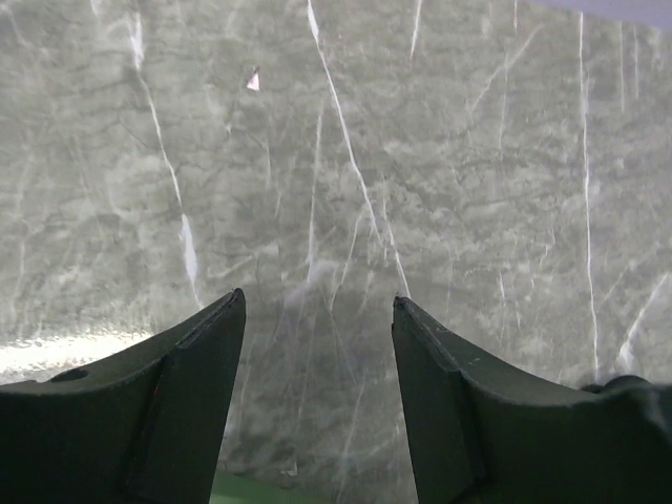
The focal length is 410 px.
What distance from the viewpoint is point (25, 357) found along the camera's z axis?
0.166 metres

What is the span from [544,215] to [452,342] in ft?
0.701

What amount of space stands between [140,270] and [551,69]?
1.037 ft

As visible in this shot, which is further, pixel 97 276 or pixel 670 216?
pixel 670 216

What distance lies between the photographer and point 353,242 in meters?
0.224

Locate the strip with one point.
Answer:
[252, 491]

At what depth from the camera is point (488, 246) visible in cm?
25.4

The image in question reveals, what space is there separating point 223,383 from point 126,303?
8.5 cm

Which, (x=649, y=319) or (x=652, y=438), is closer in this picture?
(x=652, y=438)

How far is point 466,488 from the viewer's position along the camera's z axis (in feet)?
0.237

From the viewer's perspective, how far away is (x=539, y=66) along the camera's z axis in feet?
0.994

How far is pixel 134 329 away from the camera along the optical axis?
0.181 meters

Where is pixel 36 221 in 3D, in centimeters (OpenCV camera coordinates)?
(-13.0, -1.5, 17.7)

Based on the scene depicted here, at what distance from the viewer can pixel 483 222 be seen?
0.256 metres

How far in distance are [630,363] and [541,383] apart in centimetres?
25.9

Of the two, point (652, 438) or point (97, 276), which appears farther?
point (97, 276)

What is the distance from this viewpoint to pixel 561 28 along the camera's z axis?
0.321m

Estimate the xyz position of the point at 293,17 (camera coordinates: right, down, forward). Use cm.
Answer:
(-2.4, -14.0, 24.1)
